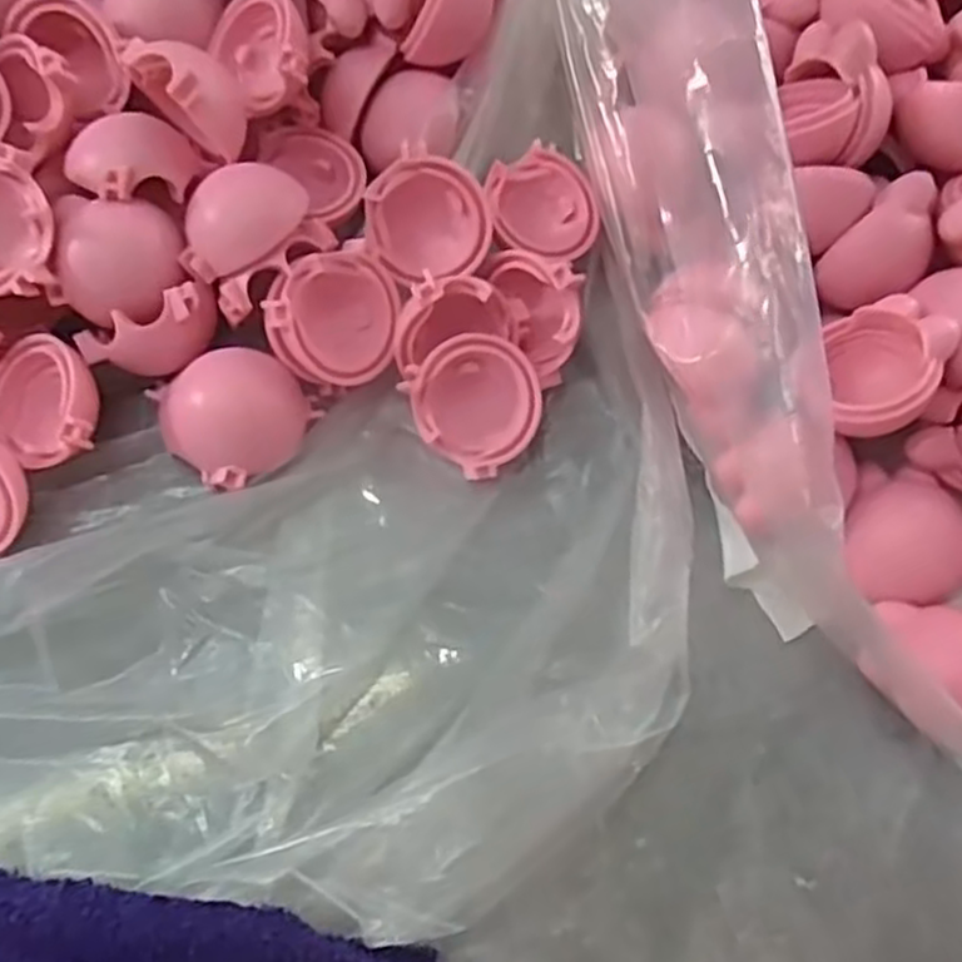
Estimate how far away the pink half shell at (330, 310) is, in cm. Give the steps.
Opposite edges: (261, 306), (400, 305)
True span ≈ 3.2 cm
Span in the image = sqrt((400 - 261)^2 + (306 - 305)^2) = 139 px
Focal length ≈ 930 px
Depth = focal length * true span / span in the image = 930 * 3.2 / 139 = 21.4 cm
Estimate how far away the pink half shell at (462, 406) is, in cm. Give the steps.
Opposite edges: (433, 349), (522, 452)
True span ≈ 3.1 cm
Span in the image = sqrt((522 - 433)^2 + (452 - 349)^2) = 136 px
Depth = focal length * true span / span in the image = 930 * 3.1 / 136 = 21.2 cm
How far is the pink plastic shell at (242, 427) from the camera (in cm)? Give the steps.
Opposite edges: (170, 453), (291, 372)
True span ≈ 3.3 cm
Span in the image = sqrt((291 - 170)^2 + (453 - 372)^2) = 146 px
Depth = focal length * true span / span in the image = 930 * 3.3 / 146 = 21.0 cm
